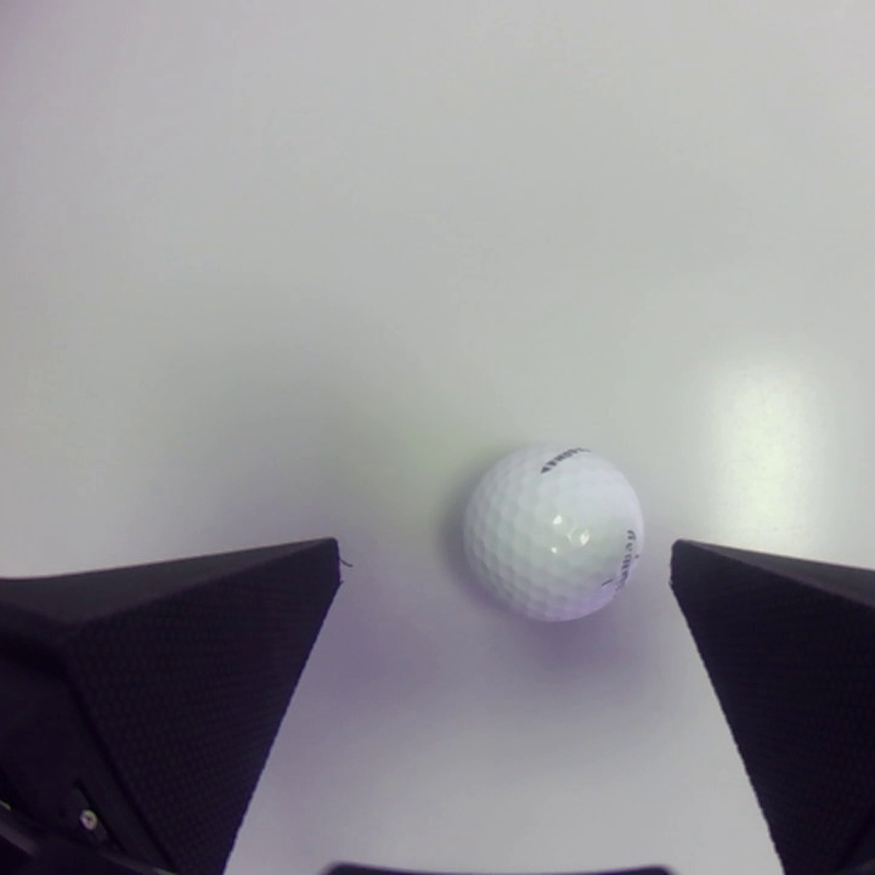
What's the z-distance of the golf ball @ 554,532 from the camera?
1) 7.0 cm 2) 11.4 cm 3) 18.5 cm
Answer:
2)
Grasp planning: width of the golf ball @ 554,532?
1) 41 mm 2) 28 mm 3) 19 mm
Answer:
1)
